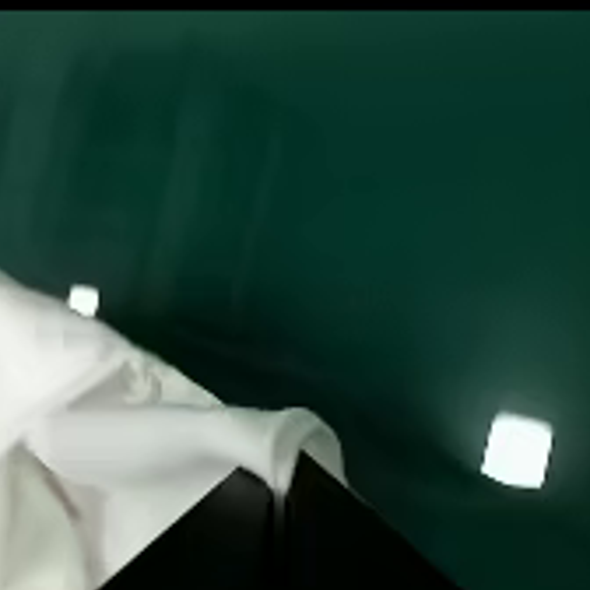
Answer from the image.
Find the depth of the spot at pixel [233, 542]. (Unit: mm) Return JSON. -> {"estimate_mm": 118}
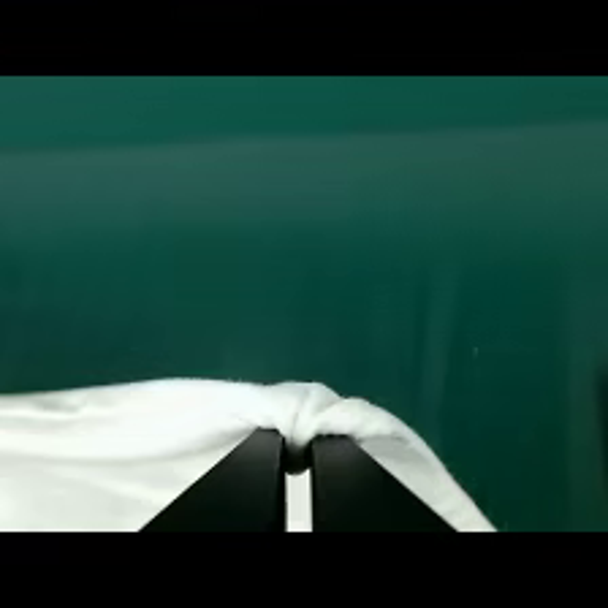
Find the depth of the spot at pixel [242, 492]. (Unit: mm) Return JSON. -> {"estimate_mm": 118}
